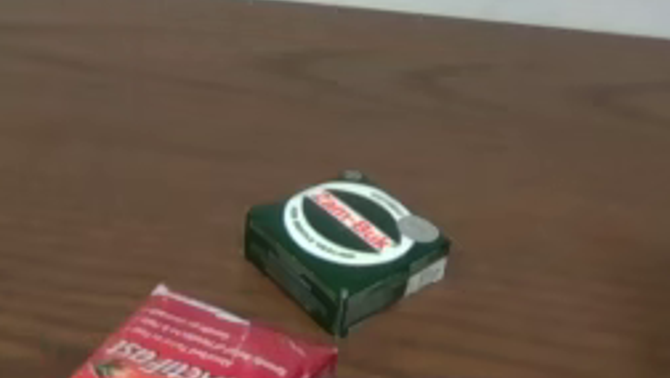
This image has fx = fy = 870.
Tell me how wide the dark green Zam-Buk ointment box at <341, 246> is.
[A] 1.8 cm [B] 3.4 cm [C] 6.2 cm
-> [C]
From the camera, how far is the dark green Zam-Buk ointment box at <341, 246>?
[A] 8.2 cm [B] 16.9 cm [C] 34.8 cm [D] 4.0 cm
-> [C]
